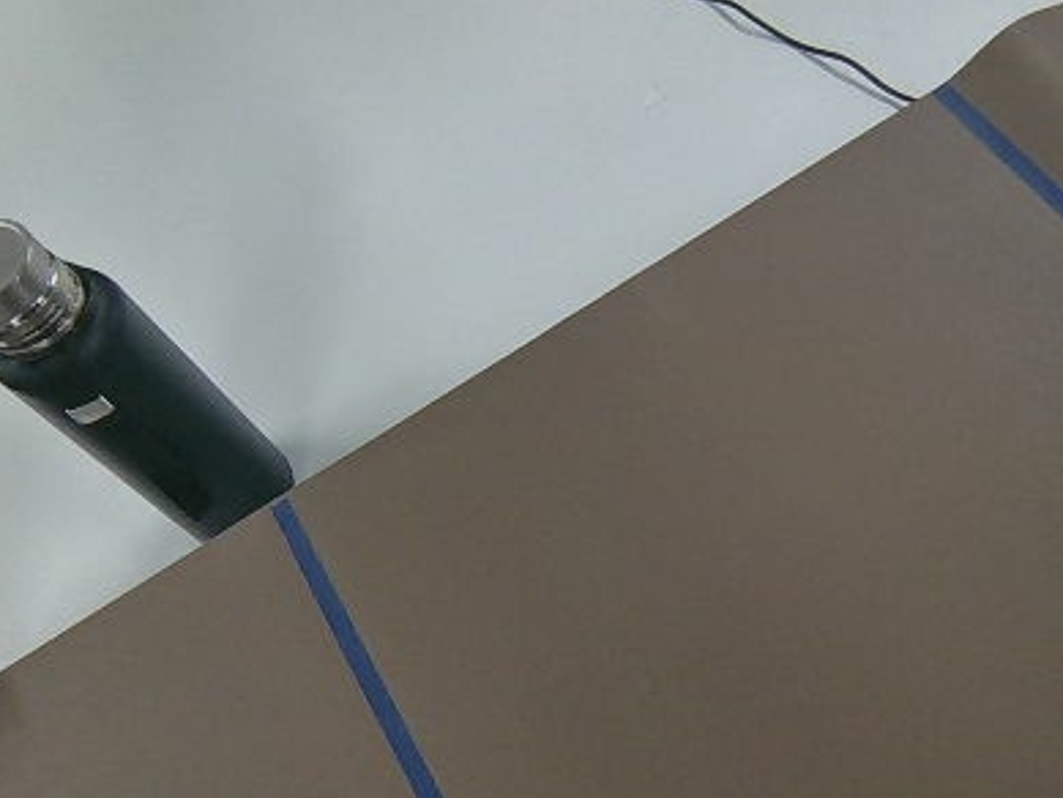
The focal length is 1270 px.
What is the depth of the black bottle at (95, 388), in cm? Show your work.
Actual size: about 6.7 cm
Opposite edges: (58, 426), (156, 328)
Apparent size = sqrt((156 - 58)^2 + (426 - 328)^2) = 139 px
Distance = focal length * actual size / apparent size = 1270 * 6.7 / 139 = 61.2 cm
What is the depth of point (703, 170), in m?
0.81
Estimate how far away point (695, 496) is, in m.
0.59
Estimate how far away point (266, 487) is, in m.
0.72
